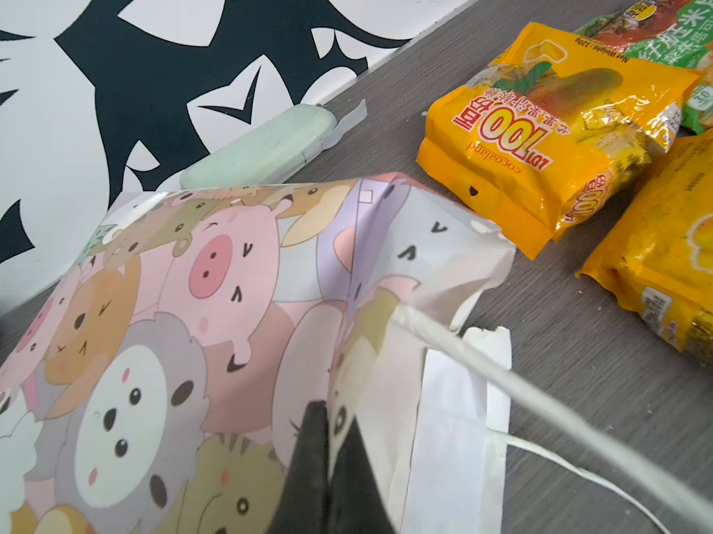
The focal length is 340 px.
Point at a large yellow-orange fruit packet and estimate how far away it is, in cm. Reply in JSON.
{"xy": [565, 118], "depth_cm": 25.0}
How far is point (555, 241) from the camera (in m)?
0.267
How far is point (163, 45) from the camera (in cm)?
34.6
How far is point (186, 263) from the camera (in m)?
0.163
